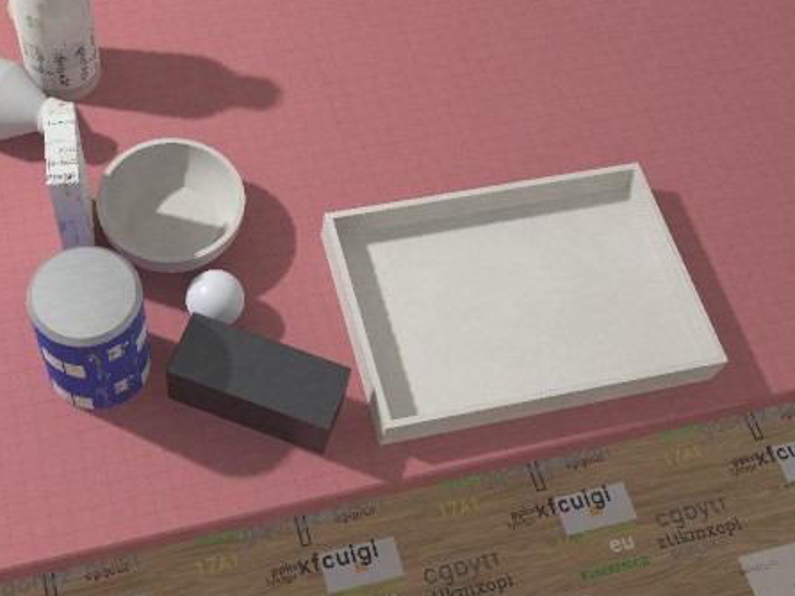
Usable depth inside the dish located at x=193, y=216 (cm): 4
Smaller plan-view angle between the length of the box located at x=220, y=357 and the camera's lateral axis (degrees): 18
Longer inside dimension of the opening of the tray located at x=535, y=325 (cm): 25
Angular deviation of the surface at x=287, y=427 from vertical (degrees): 0
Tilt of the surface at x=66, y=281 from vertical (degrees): 90
